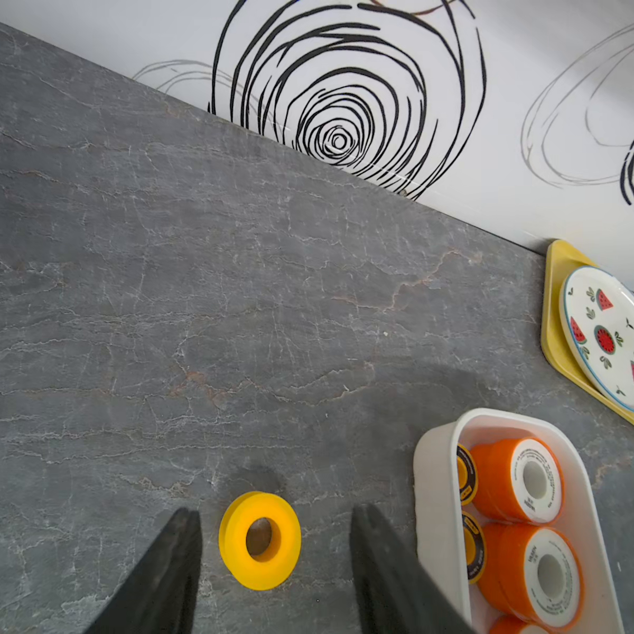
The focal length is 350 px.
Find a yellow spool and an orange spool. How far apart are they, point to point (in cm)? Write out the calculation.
Yellow spool: pixel (262, 571), depth ~ 25.0 cm
Orange spool: pixel (519, 494), depth ~ 31.9 cm
Offset in the image plane ~ 23.0 cm
Depth offset = 31.9 - 25.0 = 6.9 cm
Straight-line distance = sqrt(offset in the image plane**2 + depth offset**2) = sqrt(23.0**2 + 6.9**2) = 24.0 cm
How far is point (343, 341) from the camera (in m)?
0.368
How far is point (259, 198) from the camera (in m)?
0.391
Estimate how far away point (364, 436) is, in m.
0.340
